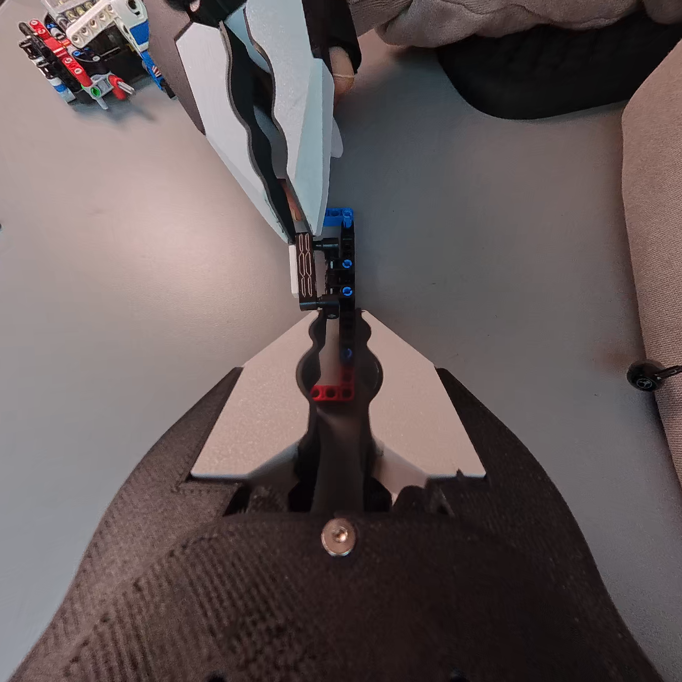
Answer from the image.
1. Is the surface at (11,617) nearer the camera than the surface at (27,447), or is it the reverse? Answer in JSON.
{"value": "surface at (11,617)"}
2. Of the surface at (326,429) and the surface at (624,233), which lies nearer to the camera? Answer in JSON.
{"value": "surface at (326,429)"}
3. I want to know how far the surface at (389,80) is from the camera. Give it in m. Answer in JSON.
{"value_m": 0.229}
4. From the surface at (11,617), how far is the surface at (27,447) (m)? Answer in JSON.
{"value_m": 0.070}
5. Which one is more in the foreground, the surface at (605,472) or the surface at (144,351)? Answer in JSON.
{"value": "surface at (605,472)"}
6. What distance separates the surface at (389,80) from the surface at (605,472) (m)? Answer in JSON.
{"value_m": 0.299}
7. Distance of the surface at (624,233) relative to the surface at (326,429) (m)? Answer in JSON.
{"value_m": 0.214}
